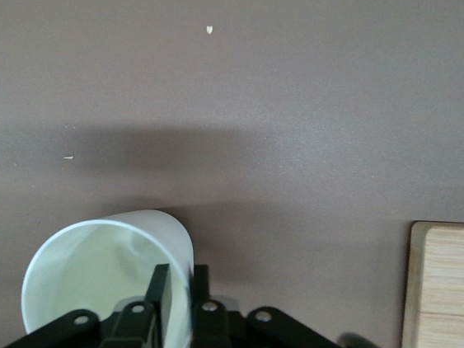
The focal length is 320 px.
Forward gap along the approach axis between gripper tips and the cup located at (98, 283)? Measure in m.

About 0.020 m along the axis.

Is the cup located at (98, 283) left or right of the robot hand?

For the cup located at (98, 283), it's left.

